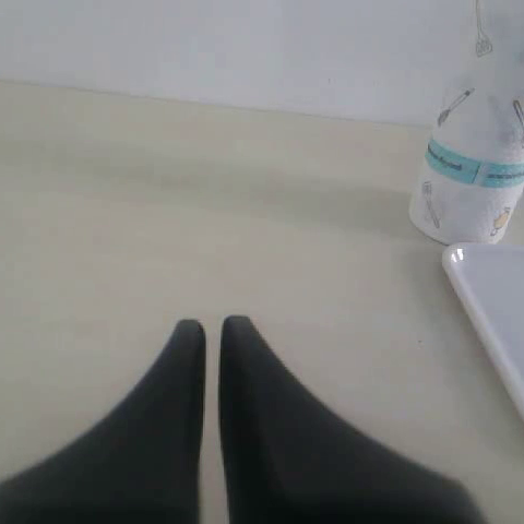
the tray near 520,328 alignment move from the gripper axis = right 199 mm / down 108 mm
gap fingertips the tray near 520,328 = 310 mm
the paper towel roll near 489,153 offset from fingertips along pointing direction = 296 mm
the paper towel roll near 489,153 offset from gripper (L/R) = right 203 mm
